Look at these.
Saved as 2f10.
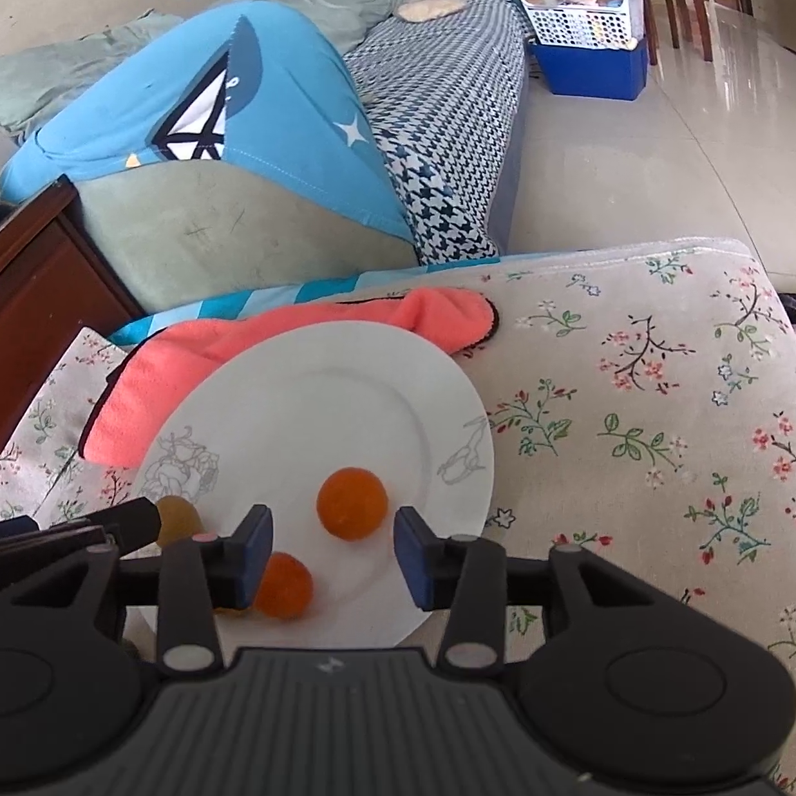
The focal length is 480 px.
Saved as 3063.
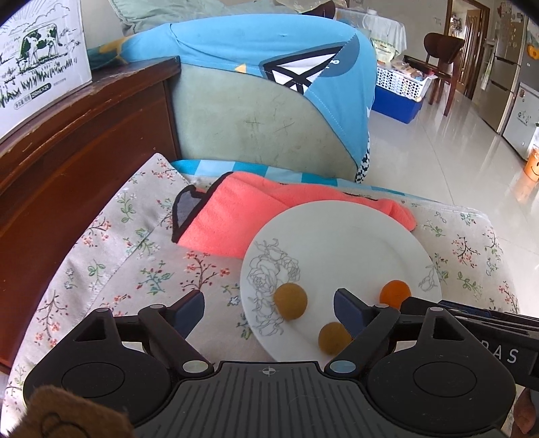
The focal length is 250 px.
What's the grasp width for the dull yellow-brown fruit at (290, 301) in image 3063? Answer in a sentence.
For the dull yellow-brown fruit at (290, 301) in image 3063, the width is 2.7 cm.

